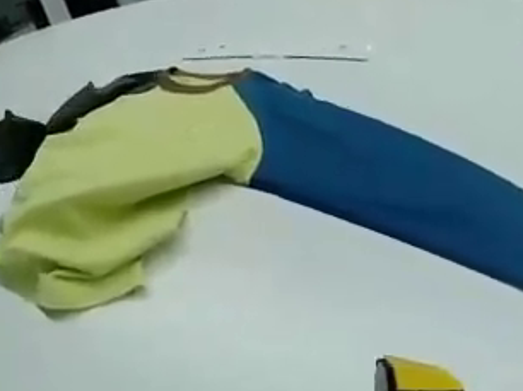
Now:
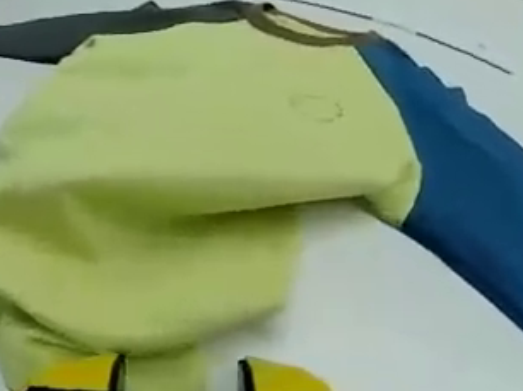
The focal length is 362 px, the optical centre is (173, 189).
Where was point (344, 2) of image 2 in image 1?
[233, 49]
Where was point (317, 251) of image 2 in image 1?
[198, 209]
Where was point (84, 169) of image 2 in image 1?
[67, 190]
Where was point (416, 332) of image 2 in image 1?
[260, 233]
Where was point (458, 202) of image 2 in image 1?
[290, 161]
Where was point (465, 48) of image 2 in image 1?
[329, 53]
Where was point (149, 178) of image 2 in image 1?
[98, 187]
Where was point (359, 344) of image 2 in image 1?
[224, 245]
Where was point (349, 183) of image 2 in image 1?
[214, 168]
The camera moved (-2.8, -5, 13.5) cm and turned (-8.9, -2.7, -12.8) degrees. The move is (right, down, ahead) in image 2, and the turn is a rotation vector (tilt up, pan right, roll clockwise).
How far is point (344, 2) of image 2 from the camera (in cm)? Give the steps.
Match in image 1: (233, 49)
Lens distortion: too large to triangulate
Depth by eye ≈ 36.2 cm
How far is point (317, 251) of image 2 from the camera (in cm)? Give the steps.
Match in image 1: (198, 209)
Lens distortion: too large to triangulate
Depth by eye ≈ 14.7 cm
